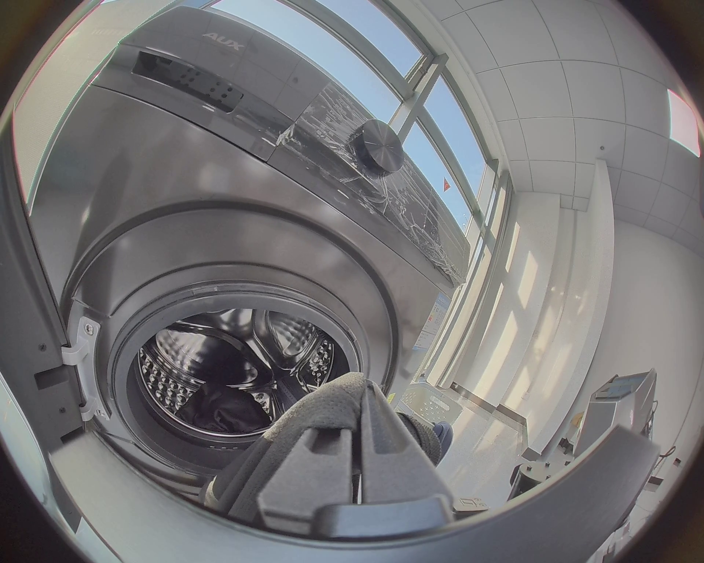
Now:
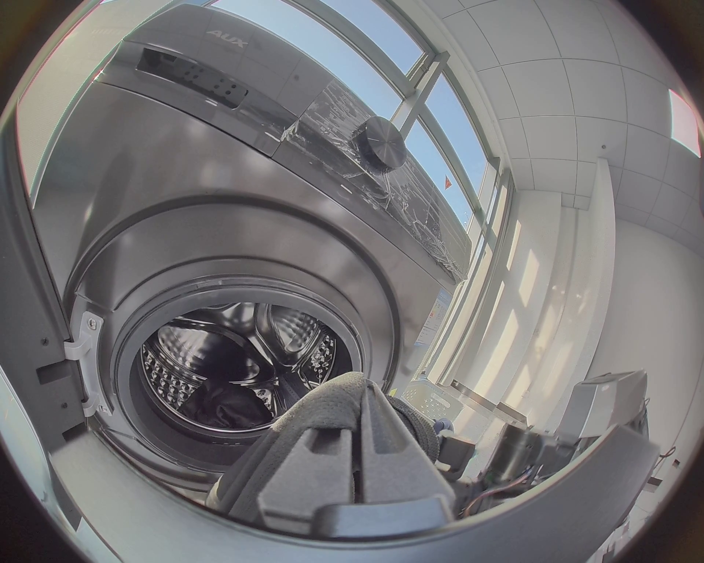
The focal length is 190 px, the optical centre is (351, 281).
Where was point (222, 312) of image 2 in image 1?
[220, 316]
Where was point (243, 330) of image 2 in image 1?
[241, 334]
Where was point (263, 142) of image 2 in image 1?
[259, 147]
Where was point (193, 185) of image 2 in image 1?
[190, 190]
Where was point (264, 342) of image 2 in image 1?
[262, 345]
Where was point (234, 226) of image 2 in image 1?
[229, 232]
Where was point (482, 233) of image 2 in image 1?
[481, 235]
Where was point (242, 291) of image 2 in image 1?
[238, 298]
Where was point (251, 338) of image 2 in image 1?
[249, 341]
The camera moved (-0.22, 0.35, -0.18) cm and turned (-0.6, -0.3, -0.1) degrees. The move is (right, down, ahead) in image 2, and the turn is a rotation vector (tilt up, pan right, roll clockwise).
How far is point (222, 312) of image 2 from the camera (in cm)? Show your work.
Match in image 1: (220, 316)
Lens distortion: too large to triangulate
Depth by eye ≈ 38.7 cm
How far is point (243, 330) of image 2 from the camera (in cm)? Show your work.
Match in image 1: (241, 334)
Lens distortion: too large to triangulate
Depth by eye ≈ 42.5 cm
